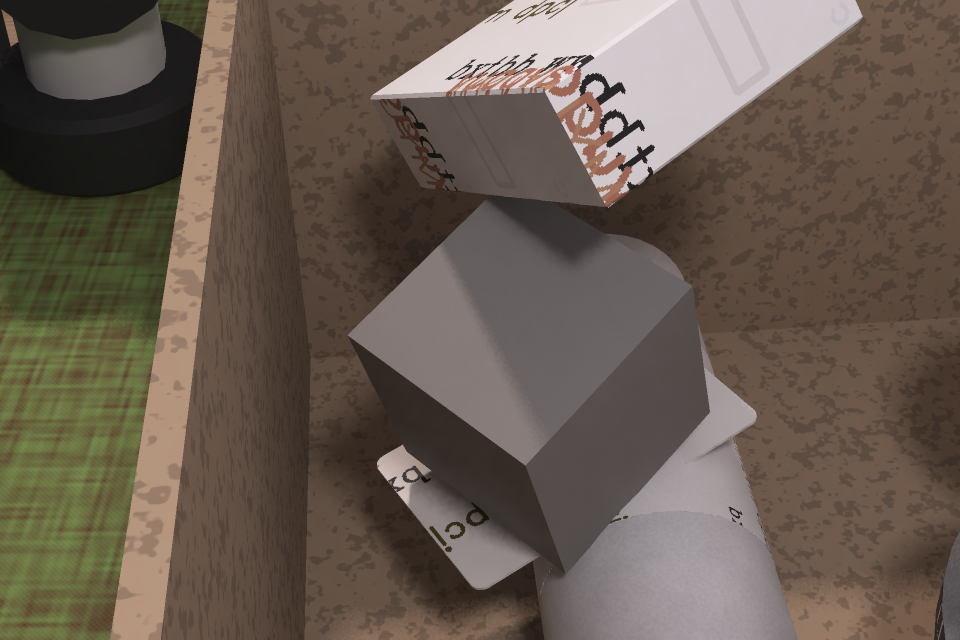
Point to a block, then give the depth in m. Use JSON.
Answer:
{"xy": [538, 370], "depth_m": 0.305}

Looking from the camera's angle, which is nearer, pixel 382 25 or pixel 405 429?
pixel 405 429

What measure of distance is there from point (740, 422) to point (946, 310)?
0.161 meters

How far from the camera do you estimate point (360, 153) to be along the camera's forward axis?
0.431 metres

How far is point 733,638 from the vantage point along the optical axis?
31.8cm

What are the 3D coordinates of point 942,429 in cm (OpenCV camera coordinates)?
(14.5, 3.4, 44.7)

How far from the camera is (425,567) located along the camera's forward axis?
407 mm

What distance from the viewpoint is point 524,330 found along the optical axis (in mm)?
312

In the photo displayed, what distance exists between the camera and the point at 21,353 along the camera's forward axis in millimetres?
489

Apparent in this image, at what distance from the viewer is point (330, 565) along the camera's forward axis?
40.8cm

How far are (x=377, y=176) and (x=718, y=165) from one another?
0.348 ft

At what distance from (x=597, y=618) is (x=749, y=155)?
0.176 m

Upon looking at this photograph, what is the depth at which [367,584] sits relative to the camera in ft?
1.319

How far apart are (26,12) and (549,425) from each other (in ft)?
1.014

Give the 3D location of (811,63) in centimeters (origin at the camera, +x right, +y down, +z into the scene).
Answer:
(9.9, -7.6, 42.4)

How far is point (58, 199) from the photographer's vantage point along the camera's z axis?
0.563 metres

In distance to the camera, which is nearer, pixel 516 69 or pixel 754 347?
pixel 516 69

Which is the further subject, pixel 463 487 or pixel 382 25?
pixel 382 25
